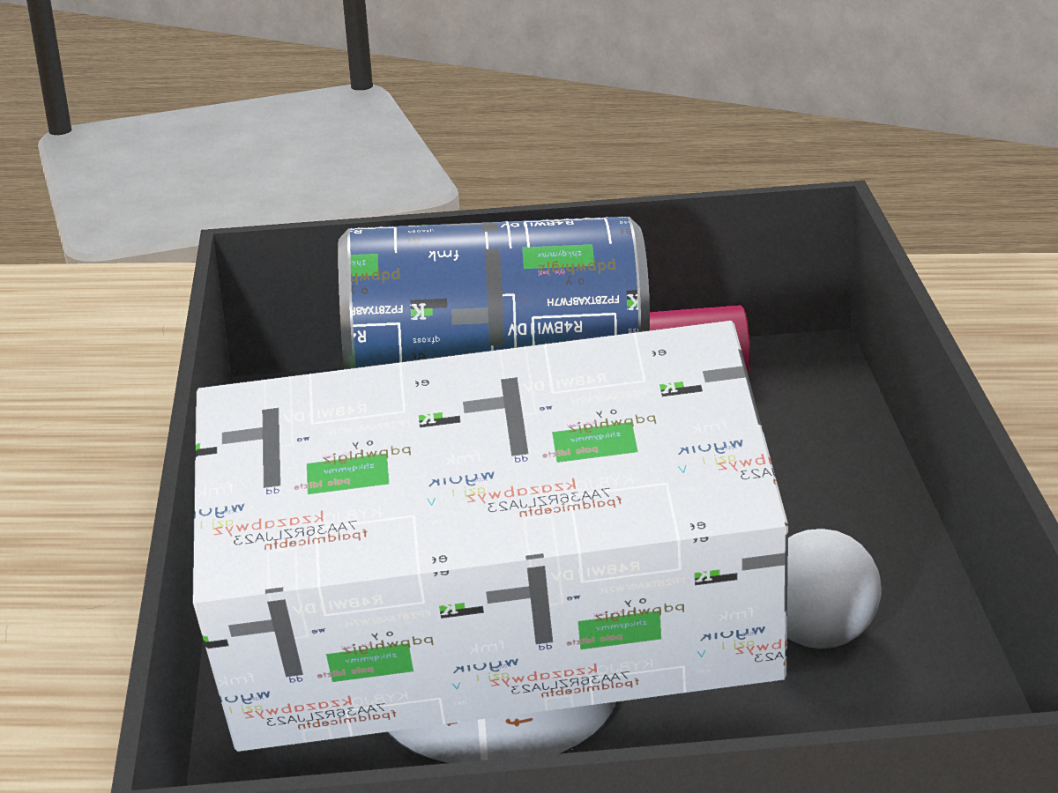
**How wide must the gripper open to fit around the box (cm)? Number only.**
11.9

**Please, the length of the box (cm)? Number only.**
17.9

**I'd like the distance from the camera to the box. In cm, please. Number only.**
63.4

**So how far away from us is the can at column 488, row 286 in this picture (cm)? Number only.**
81.8

